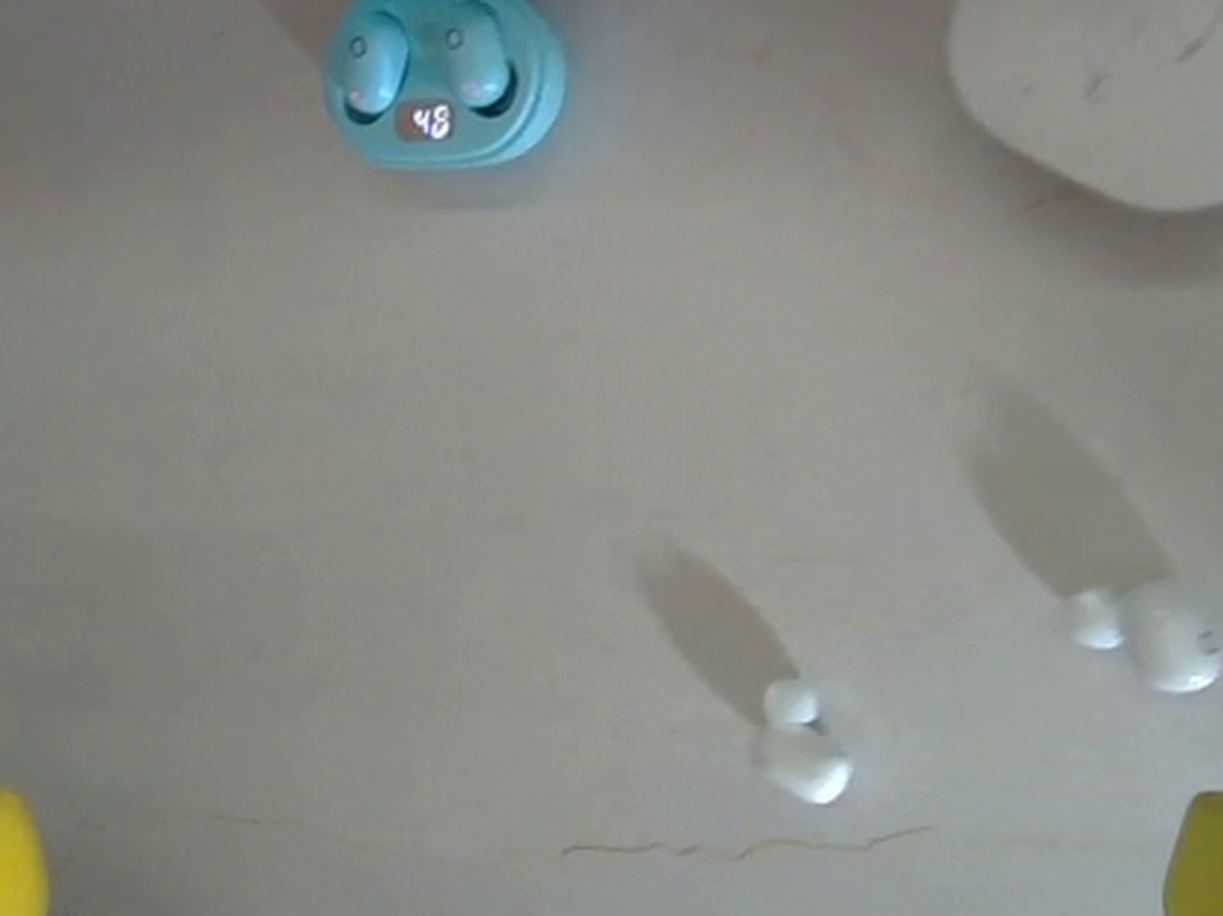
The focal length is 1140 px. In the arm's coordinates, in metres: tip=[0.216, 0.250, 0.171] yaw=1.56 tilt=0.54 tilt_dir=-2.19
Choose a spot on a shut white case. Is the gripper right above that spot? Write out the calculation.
Shut white case: at (1143, 59)
Spot straight below the gripper: (943, 499)
Error right in the image ≈ 0.031 m
Error up in the image ≈ 0.080 m
Image right, in the arm's axes = (cos(yaw), sin(yaw)) = (cos(1.56), sin(1.56)) = (0.011, 1.000)
Image up, in the arm's axes = (-sin(yaw), cos(yaw)) = (-1.000, 0.011)
Move = error right × image right + error up × image up = 0.031 × (0.011, 1.000) + 0.080 × (-1.000, 0.011) = (-0.080, 0.032) m
Target = tip + move = (0.216, 0.250) + (-0.080, 0.032) = (0.136, 0.282) m
Distance to move = √((-0.080)² + 0.032²) = 0.086 m
Lined up (within 0.02 m)? 0.086 ≥ 0.02, so no
